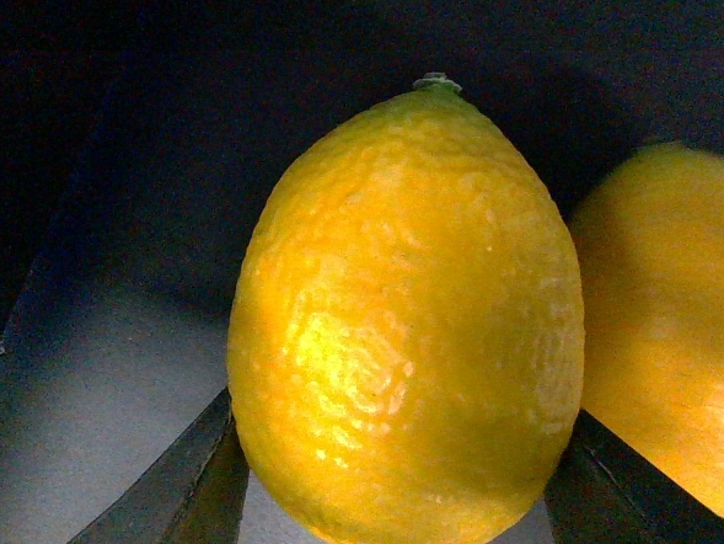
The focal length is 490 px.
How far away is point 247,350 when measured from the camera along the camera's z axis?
0.07 metres

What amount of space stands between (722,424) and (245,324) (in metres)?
0.09

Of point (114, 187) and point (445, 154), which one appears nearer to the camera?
point (445, 154)

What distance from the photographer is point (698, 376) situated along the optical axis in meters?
0.09

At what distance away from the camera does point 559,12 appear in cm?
14.8

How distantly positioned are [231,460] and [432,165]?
0.06m

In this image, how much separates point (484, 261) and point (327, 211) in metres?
0.02

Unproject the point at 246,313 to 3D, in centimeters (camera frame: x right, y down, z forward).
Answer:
(-1.8, 0.6, 7.5)

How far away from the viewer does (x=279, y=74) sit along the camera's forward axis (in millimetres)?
133

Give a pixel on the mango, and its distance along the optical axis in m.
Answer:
(671, 344), 0.091 m

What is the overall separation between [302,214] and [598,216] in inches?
2.72

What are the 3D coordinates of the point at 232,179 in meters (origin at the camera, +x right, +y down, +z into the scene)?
(-0.034, -0.025, 0.130)

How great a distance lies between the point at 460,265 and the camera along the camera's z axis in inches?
2.63

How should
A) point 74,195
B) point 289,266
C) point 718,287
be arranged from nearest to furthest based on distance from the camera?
point 289,266, point 718,287, point 74,195

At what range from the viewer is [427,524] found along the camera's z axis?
69mm

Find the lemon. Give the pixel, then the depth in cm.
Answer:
(407, 319), 6.5 cm

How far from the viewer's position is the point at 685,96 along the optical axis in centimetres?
15.7

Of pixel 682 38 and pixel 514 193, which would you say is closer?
pixel 514 193

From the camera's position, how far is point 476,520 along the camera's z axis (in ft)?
0.23
